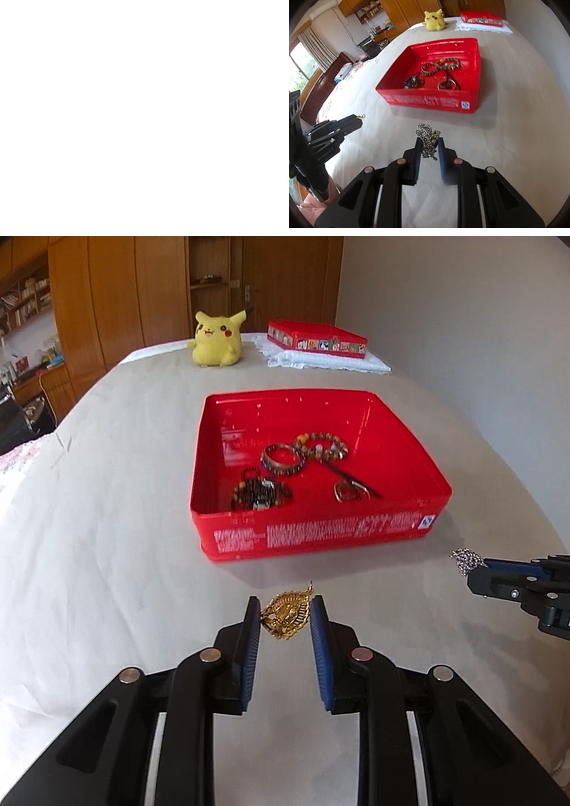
- farther item, the spot at pixel [387, 100] vs the cluttered desk at [380, 35]: The cluttered desk at [380, 35]
- range the spot at pixel [431, 75] to the cluttered desk at [380, 35]: 266 cm
- sensor-to-spot at pixel [431, 75] distance: 31 cm
- the spot at pixel [380, 87] distance to camera: 27 cm
